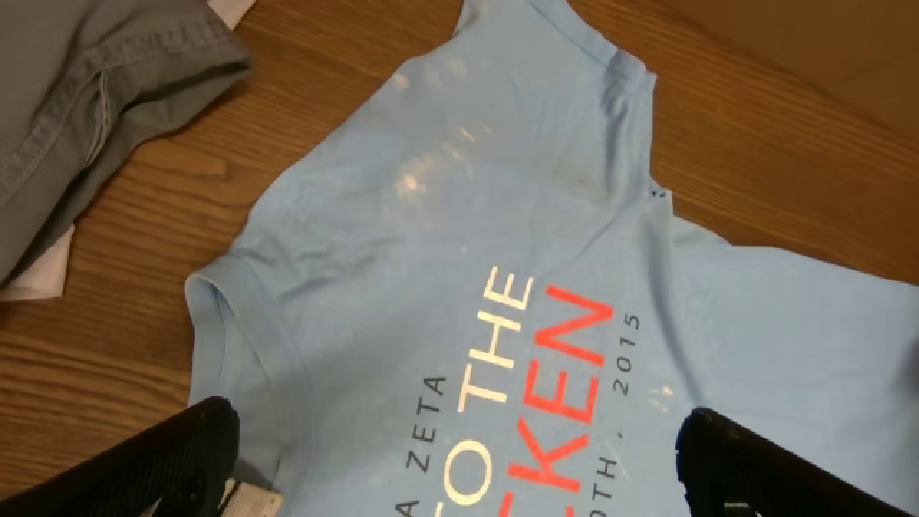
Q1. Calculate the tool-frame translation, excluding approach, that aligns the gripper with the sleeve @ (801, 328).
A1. right by 29.9 cm, down by 16.0 cm

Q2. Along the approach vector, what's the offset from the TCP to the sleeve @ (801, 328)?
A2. 26.8 cm

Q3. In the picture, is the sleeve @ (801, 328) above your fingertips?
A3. yes

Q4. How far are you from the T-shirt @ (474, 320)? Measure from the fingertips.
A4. 21.9 cm

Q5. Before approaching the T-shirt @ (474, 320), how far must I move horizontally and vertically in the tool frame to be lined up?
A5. right by 0.9 cm, down by 10.3 cm

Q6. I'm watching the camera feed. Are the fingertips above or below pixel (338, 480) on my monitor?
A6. above

